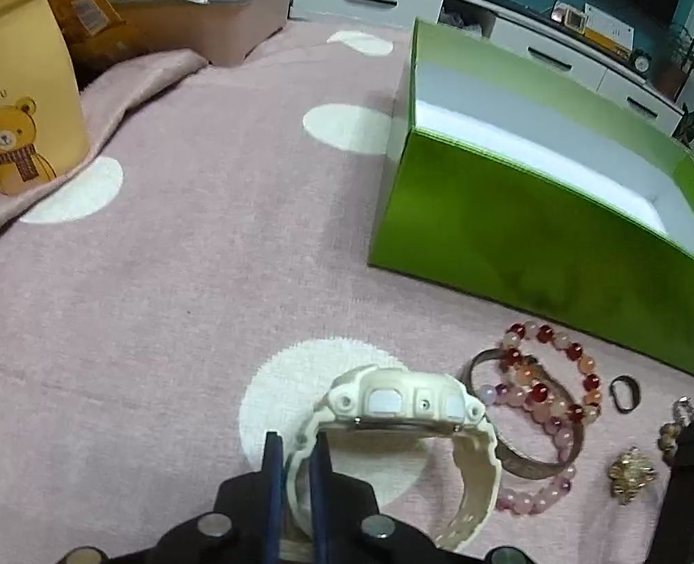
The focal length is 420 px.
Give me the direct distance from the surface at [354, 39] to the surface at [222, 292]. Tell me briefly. It's about 37.5 cm.
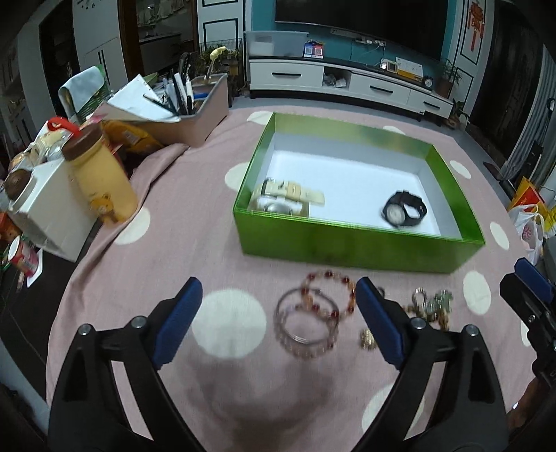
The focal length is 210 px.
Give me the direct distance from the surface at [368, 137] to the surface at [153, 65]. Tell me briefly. It's about 329.0 cm.
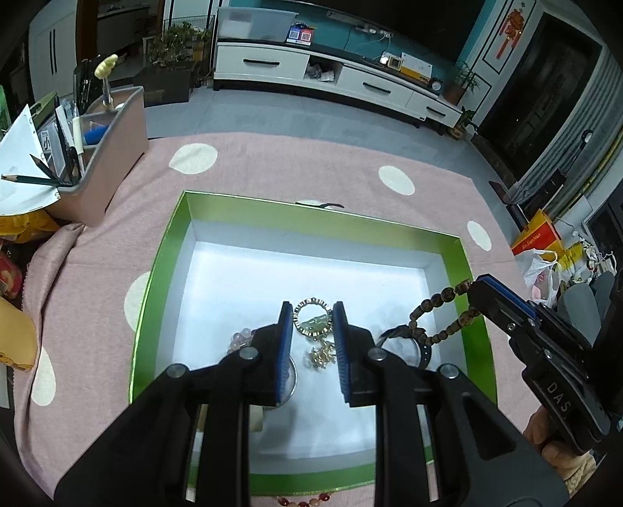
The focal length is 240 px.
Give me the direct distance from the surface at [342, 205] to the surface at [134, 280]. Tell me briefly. It's about 26.1 cm.
